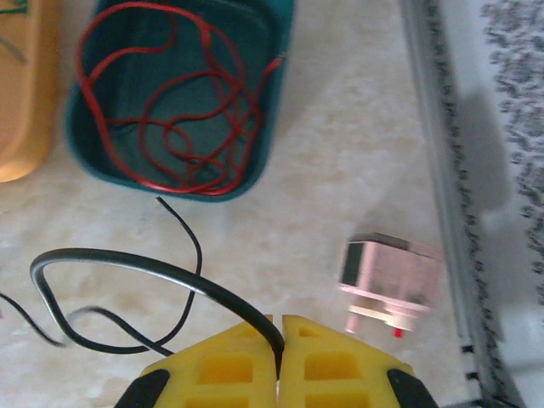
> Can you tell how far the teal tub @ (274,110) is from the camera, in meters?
Estimated at 0.290 meters.
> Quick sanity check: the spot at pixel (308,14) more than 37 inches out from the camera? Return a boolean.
false
